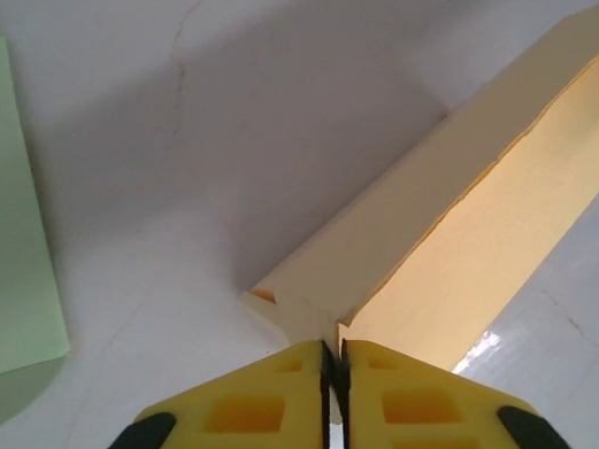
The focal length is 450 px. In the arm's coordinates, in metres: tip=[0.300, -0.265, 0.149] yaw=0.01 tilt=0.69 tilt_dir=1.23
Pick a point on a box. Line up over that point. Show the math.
Box: at (501, 218)
Going straight down, the gripper lands at: (265, 318)
Gap right in the picture ≈ 0.059 m
Gap up in the picture ≈ 0.034 m
Picture right, in the arm's axes = (cos(yaw), sin(yaw)) = (cos(0.01), sin(0.01)) = (1.000, 0.010)
Picture up, in the arm's axes = (-sin(yaw), cos(yaw)) = (-0.010, 1.000)
Move = gap right * picture right + gap up * picture up = 0.059 * (1.000, 0.010) + 0.034 * (-0.010, 1.000) = (0.059, 0.035) m
Target = tip + move = (0.300, -0.265) + (0.059, 0.035) = (0.359, -0.230) m
Distance to move = sqrt(0.059^2 + 0.035^2) = 0.069 m
Lined up before moving (within 0.02 m)? 0.069 >= 0.02, so no
